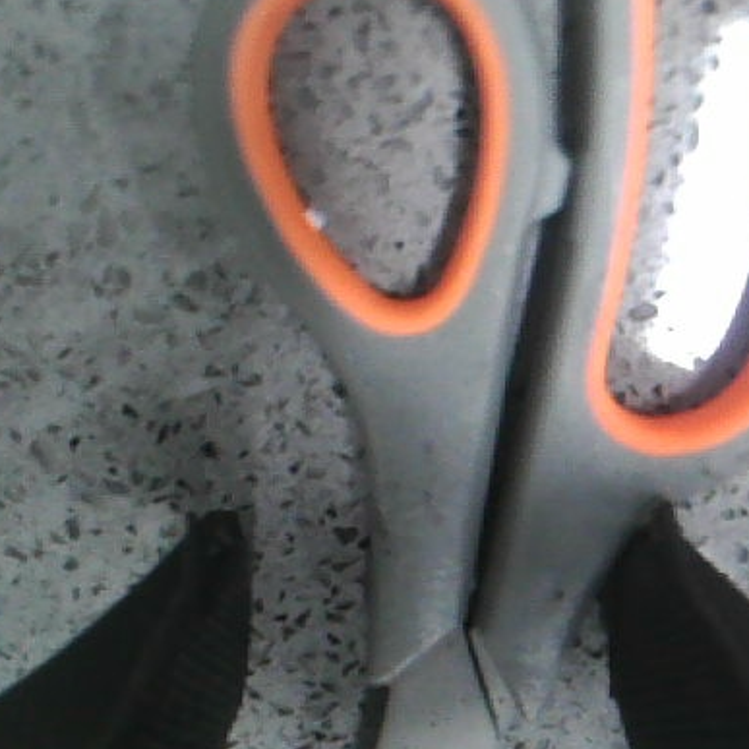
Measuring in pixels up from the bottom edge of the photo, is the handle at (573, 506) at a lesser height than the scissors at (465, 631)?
No
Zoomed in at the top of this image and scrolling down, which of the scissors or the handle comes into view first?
The handle
